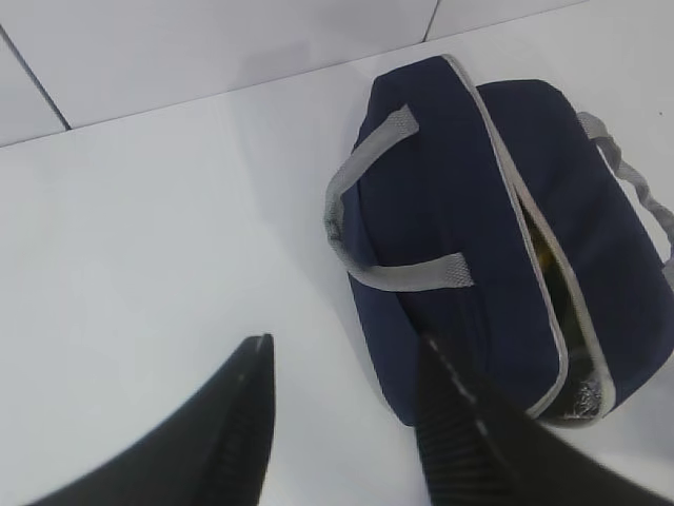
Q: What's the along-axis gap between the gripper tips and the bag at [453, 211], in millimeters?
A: ~160mm
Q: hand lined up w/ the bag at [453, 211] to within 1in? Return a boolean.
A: false
